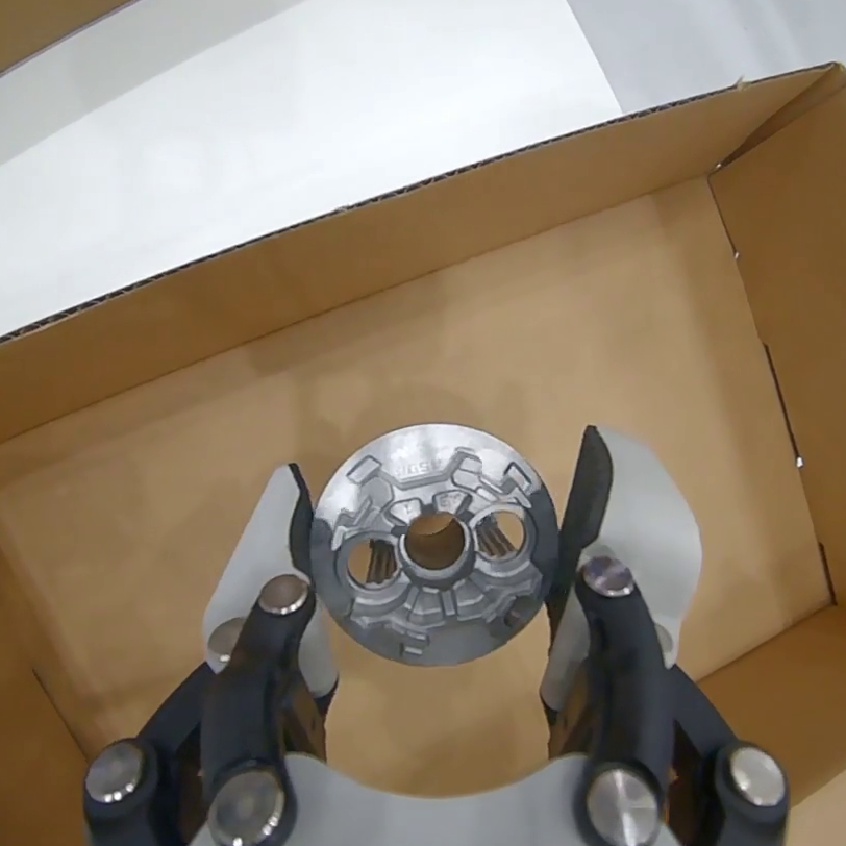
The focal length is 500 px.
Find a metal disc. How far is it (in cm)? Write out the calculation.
Position in the image: (434, 562)
Opposite edges: (433, 424), (433, 664)
Apparent size = 664 - 424 = 240 px
Actual size ≈ 5.3 cm
Depth = focal length * actual size / apparent size = 500 * 5.3 / 240 = 11.0 cm
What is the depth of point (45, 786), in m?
0.148
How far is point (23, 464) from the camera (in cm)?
15.6
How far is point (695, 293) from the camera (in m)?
0.195
